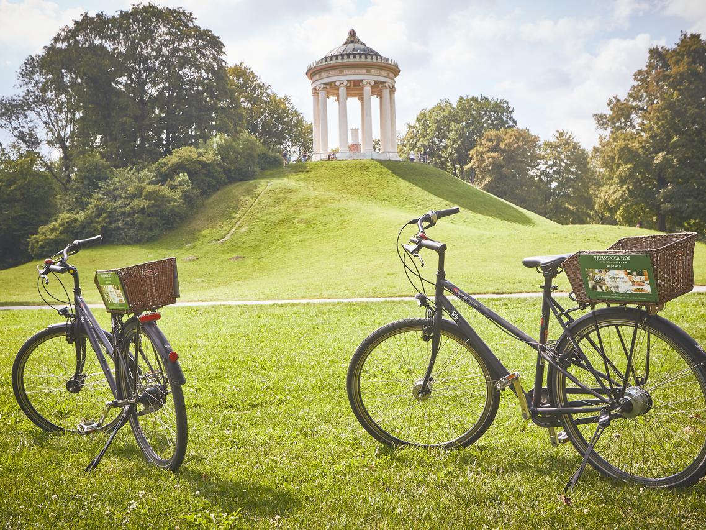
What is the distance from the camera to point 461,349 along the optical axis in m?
4.08

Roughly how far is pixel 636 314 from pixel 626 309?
7 cm

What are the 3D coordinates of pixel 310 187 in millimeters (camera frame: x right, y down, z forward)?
(-3124, -5747, 40993)

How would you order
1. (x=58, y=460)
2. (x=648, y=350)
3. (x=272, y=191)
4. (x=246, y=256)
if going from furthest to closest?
(x=272, y=191) → (x=246, y=256) → (x=58, y=460) → (x=648, y=350)

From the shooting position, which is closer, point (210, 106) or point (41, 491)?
point (41, 491)

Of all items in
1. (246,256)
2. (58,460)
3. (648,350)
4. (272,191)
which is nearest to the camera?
(648,350)

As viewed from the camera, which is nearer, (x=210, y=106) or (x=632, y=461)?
(x=632, y=461)

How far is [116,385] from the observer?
14.3ft

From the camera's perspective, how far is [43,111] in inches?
1753

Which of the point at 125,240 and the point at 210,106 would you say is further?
the point at 210,106

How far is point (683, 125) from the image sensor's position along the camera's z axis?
36.2 metres

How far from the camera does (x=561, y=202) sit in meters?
52.3

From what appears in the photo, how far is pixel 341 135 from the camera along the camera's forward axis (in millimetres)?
49603

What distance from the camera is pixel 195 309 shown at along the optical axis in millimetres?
14578

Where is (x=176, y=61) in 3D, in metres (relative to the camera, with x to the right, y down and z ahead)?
(-13.94, -16.10, 43.85)

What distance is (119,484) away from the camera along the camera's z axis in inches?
146

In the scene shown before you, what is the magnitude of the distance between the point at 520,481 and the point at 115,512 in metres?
2.53

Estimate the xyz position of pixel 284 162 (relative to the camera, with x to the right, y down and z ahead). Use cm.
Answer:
(-598, -898, 4855)

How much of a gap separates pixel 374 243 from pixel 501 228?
10.3 m

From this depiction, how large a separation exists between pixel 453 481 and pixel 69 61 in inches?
1832

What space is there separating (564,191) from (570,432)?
176 feet

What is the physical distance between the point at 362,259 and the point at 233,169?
19.9 meters

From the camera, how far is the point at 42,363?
4.88 metres
